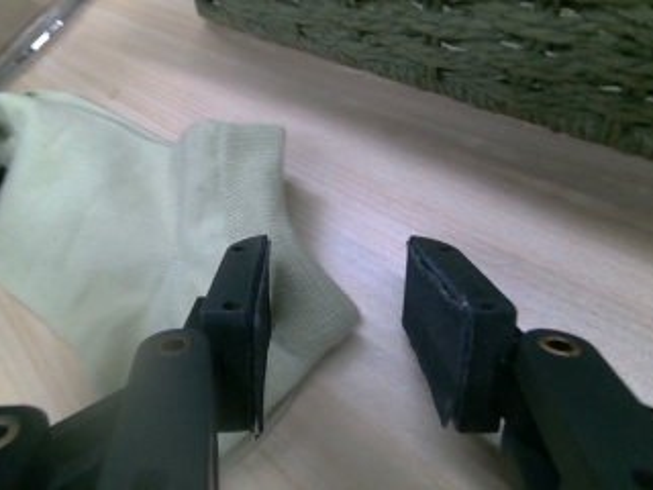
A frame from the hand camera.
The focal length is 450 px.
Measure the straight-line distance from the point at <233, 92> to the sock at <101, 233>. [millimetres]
72 mm
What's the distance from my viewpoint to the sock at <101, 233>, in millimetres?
145 mm
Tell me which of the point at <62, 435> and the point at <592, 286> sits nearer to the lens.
the point at <62, 435>
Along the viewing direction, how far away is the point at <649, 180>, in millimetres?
115 mm
